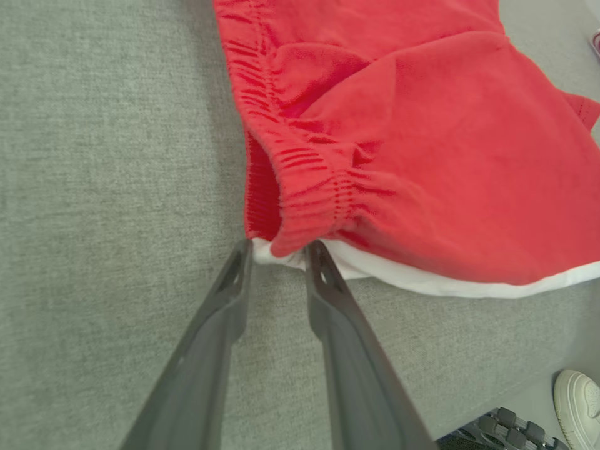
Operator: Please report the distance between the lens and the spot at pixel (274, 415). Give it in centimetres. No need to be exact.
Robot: 11 cm
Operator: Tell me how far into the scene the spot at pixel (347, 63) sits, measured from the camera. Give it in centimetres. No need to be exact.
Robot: 12 cm
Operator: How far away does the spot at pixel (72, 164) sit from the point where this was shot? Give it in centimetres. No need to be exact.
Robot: 9 cm
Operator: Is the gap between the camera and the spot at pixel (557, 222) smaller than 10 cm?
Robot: no
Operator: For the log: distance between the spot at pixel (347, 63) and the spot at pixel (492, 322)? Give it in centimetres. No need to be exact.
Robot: 15 cm
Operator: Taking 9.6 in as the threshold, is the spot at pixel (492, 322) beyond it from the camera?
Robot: no
